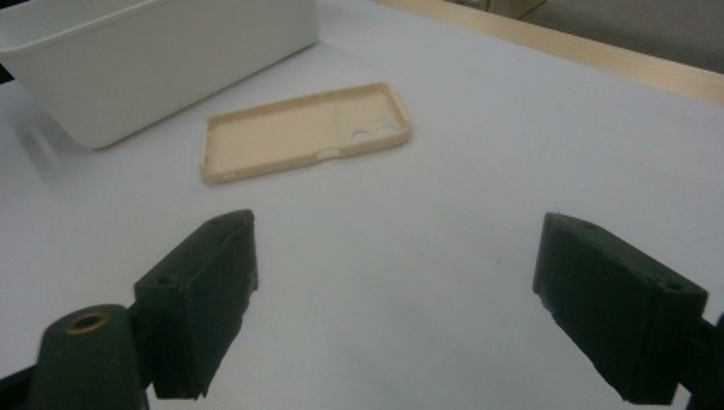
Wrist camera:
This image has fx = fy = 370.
- pixel <613, 354> distance from lens: 7.3 cm
- pixel <695, 265> depth: 20.8 cm
- d(pixel <501, 188>, pixel <84, 269>): 28.1 cm
- depth of pixel <84, 269>: 23.8 cm
- pixel <501, 188> depth (from camera): 25.6 cm
